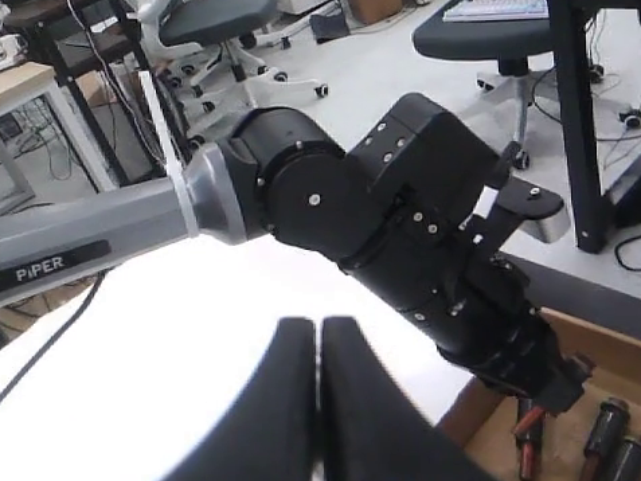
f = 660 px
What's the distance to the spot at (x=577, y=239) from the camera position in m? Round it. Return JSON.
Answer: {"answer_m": 1.6}
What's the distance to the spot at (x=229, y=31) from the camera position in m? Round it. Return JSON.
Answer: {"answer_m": 2.4}
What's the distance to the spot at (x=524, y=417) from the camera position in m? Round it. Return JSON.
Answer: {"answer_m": 0.5}
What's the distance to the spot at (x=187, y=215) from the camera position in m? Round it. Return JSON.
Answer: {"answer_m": 0.3}
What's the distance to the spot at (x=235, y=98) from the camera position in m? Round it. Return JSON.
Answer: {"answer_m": 2.8}
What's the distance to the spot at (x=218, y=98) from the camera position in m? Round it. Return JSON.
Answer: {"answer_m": 2.9}
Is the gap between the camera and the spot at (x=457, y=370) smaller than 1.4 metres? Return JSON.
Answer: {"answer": true}
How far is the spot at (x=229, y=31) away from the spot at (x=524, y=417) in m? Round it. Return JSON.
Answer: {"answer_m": 2.2}
